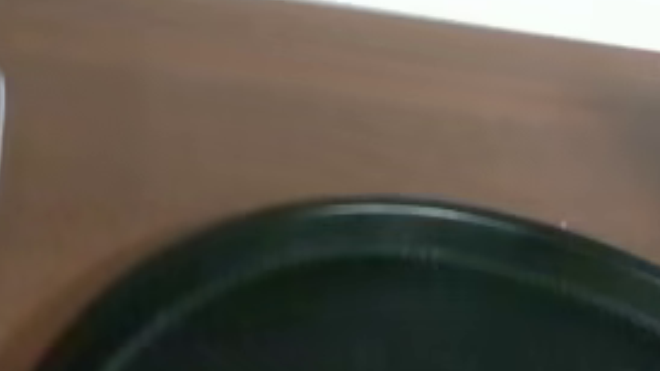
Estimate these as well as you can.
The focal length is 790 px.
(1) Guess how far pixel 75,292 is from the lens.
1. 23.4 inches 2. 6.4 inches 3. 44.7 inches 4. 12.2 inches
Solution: 4. 12.2 inches
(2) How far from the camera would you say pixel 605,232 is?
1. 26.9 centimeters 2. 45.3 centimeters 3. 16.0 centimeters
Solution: 2. 45.3 centimeters
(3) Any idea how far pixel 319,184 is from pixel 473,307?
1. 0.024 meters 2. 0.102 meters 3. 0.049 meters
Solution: 2. 0.102 meters
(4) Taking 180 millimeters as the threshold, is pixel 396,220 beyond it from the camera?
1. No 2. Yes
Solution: 2. Yes
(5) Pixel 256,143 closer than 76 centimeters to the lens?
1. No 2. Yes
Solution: 2. Yes
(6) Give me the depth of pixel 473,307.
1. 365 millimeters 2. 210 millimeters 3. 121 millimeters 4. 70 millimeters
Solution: 1. 365 millimeters
